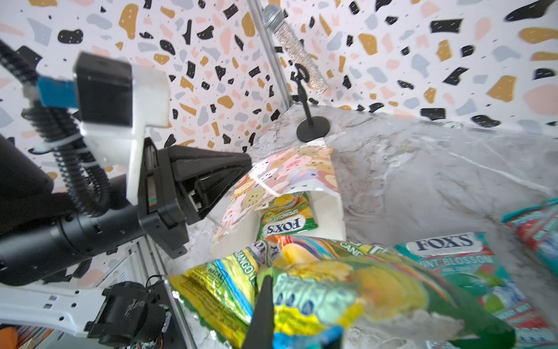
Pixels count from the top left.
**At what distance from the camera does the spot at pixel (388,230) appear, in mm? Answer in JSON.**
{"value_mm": 386}

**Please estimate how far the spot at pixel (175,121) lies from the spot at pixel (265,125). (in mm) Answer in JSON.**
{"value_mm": 365}

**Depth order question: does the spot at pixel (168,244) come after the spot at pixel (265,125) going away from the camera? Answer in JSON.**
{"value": false}

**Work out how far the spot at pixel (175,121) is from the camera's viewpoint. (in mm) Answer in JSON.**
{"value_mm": 622}

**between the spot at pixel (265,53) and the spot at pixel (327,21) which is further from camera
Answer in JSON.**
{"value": "spot at pixel (265,53)"}

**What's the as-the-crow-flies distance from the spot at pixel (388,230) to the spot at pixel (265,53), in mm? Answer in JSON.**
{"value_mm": 703}

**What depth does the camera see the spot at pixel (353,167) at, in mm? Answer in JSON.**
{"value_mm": 512}

